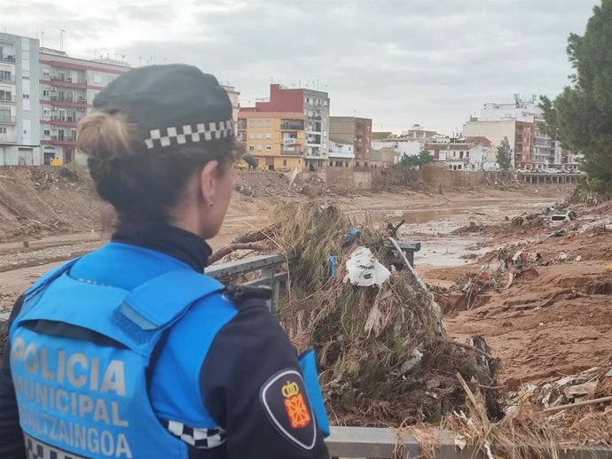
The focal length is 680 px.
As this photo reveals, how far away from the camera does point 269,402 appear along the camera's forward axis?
4.11 feet

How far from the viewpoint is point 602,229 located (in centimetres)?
2242

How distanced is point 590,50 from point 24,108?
2004 inches

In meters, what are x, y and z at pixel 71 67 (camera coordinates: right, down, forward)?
(-22.34, -15.42, 64.50)

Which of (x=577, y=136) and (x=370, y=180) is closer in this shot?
(x=577, y=136)

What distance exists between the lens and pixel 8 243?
1262 inches

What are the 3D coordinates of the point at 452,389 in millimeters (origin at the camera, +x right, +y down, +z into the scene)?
(876, 955, 4039)

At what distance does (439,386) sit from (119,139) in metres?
3.14

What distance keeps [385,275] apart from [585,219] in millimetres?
26877

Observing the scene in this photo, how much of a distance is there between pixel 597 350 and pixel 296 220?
5.57 meters

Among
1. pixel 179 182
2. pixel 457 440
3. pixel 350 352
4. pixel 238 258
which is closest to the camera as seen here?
pixel 179 182

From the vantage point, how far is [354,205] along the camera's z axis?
6.51m

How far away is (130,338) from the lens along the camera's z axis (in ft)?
4.24

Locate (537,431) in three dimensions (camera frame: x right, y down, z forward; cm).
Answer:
(92, 80, 269)

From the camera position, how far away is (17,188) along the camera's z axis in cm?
3734

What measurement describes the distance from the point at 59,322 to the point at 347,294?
10.9ft

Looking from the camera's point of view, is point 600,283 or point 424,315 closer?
point 424,315

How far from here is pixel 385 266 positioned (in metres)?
5.26

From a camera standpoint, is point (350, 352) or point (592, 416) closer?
point (592, 416)

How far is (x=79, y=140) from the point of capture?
1461mm

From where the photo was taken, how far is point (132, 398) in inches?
50.6

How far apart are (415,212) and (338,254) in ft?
178

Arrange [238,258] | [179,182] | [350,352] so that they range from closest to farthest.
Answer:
[179,182]
[350,352]
[238,258]
